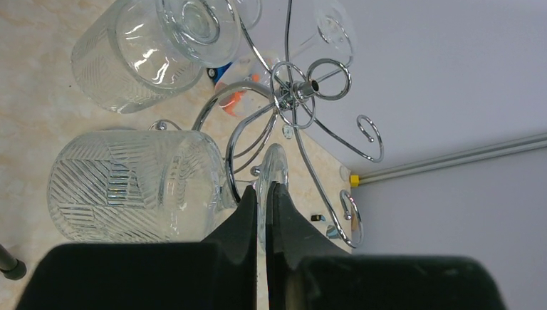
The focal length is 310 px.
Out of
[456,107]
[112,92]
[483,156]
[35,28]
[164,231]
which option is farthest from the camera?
[483,156]

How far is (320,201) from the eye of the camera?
844 mm

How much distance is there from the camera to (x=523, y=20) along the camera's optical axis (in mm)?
523

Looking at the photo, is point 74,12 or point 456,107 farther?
point 456,107

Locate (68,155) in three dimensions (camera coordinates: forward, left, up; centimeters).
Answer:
(15.1, 10.3, 0.0)

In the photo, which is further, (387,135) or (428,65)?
(387,135)

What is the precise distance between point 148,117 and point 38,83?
15.5 cm

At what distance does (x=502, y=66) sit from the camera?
60.9 centimetres

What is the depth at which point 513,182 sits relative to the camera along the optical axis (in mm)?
781

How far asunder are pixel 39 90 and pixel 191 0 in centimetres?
34.3

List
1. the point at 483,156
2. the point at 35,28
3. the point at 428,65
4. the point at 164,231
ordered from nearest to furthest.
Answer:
the point at 164,231, the point at 35,28, the point at 428,65, the point at 483,156

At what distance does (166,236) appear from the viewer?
147mm

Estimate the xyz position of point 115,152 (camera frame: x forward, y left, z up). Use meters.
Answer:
(0.153, 0.079, 0.001)

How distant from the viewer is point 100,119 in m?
0.444

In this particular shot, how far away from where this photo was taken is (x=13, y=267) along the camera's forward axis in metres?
0.320

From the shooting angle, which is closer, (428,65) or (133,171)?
(133,171)

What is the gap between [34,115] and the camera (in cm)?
38.1

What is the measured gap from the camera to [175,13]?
6.43 inches

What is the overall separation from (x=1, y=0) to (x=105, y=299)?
531 mm

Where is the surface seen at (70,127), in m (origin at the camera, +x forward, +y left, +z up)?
(0.410, 0.277, 0.038)

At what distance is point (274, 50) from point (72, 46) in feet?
1.176

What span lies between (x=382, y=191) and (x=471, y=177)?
0.839 feet

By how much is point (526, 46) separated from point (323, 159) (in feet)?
1.703
